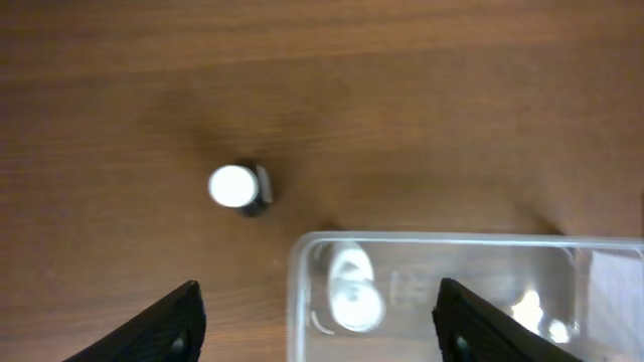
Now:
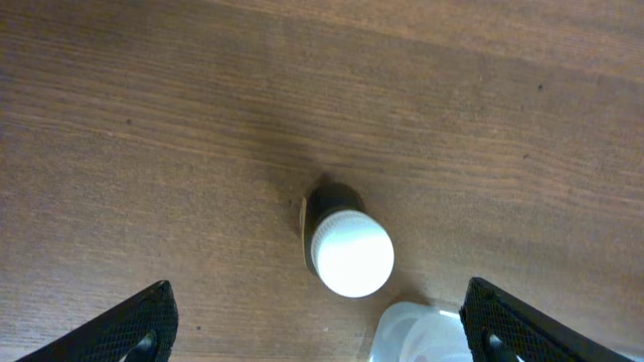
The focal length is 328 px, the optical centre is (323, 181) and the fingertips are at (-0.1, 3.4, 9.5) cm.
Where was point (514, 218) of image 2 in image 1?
[389, 159]
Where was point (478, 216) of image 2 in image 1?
[363, 164]
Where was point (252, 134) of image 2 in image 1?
[193, 145]
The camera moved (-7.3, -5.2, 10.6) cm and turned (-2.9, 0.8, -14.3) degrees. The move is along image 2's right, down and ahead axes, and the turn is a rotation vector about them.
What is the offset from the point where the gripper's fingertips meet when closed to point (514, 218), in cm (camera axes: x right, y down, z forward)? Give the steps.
Match in image 1: (389, 159)
Lens distortion: small
Corrected for the turn = (389, 159) rotated by (2.9, -0.8, 14.3) degrees = (390, 159)
Parallax in x = 390 − 514 = -124 px
Pixels from centre = 390 − 323 = 67 px
Depth = (focal length × move right − pixels from centre × move ahead) ÷ parallax = (328 × (-7.3) − 67 × 10.6) ÷ (-124) = (-2394.4 − 710.2) ÷ (-124) = -3104.6 ÷ (-124) = 25.0 cm
Right of the camera ≈ 14.8 cm
Down from the camera ≈ 2.8 cm
Offset = (right, down, depth) − fingertips = (14.8, 2.8, 25.0) − (-0.1, 3.4, 9.5) = (14.9, -0.6, 15.5) cm
If I closed now, would that point be between the fingertips? no
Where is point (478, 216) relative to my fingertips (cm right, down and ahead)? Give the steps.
Match in image 1: (363, 164)
Lens distortion: small
Corrected for the turn = (363, 164) rotated by (2.9, -0.8, 14.3) degrees = (364, 157)
Parallax in x = 364 − 478 = -114 px
Pixels from centre = 364 − 323 = 41 px
Depth = (focal length × move right − pixels from centre × move ahead) ÷ parallax = (328 × (-7.3) − 41 × 10.6) ÷ (-114) = (-2394.4 − 434.6) ÷ (-114) = -2829 ÷ (-114) = 24.8 cm
Right of the camera = (x − centre x) × depth ÷ focal length = (478 − 323) × 24.8 ÷ 328 = 11.7 cm
Down from the camera = (y − centre y) × depth ÷ focal length = (216 − 181) × 24.8 ÷ 328 = 2.6 cm
Offset = (right, down, depth) − fingertips = (11.7, 2.6, 24.8) − (-0.1, 3.4, 9.5) = (11.8, -0.8, 15.3) cm
If I closed now, would that point be between the fingertips? no
